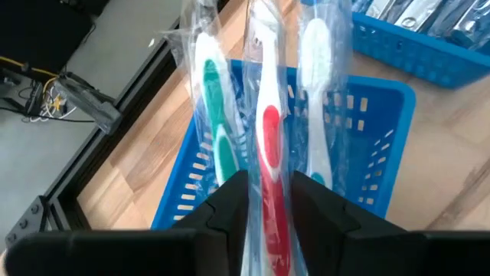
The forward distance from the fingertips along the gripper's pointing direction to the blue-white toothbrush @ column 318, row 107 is 0.010 m.
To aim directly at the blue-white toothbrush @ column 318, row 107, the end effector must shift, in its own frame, up.
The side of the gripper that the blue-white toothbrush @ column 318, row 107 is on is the right.
